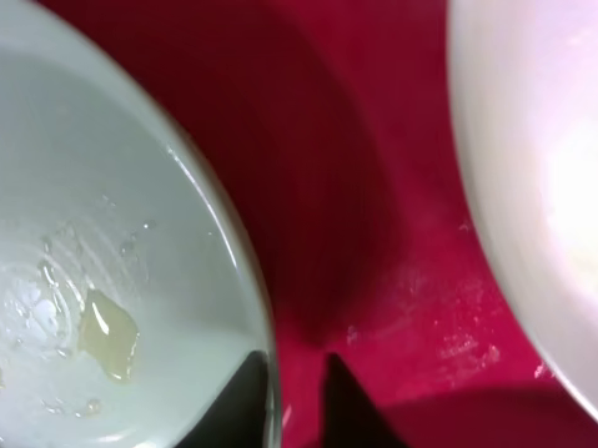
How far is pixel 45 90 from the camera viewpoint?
97mm

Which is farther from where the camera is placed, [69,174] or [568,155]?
[69,174]

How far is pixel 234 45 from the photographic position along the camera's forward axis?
9.3 centimetres

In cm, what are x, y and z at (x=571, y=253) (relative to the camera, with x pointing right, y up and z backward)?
(5.4, -0.6, -8.1)

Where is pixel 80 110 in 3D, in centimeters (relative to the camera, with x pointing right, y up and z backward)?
(-5.3, 2.8, -9.7)

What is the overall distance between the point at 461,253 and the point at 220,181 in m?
0.059

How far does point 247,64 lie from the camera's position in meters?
0.094

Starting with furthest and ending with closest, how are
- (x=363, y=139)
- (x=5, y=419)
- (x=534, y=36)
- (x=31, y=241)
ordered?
1. (x=5, y=419)
2. (x=31, y=241)
3. (x=363, y=139)
4. (x=534, y=36)

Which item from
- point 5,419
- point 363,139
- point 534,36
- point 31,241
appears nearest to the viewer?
point 534,36

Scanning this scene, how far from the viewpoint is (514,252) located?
8.5 centimetres

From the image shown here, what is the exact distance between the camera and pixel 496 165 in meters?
0.081

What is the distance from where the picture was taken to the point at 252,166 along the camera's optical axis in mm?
100

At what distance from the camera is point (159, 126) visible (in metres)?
0.095

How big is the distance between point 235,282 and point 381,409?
5.2 cm

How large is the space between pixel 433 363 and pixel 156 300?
0.239 ft

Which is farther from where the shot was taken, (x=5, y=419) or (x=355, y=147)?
(x=5, y=419)

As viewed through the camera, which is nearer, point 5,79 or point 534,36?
point 534,36

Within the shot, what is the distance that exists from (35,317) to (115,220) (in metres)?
0.045

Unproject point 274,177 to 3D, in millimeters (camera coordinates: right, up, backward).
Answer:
(-6, 11, -99)

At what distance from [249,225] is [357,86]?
0.043 meters

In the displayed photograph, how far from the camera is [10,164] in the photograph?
0.106 metres

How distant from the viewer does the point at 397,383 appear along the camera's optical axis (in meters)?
0.105

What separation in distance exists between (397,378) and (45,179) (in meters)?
0.106
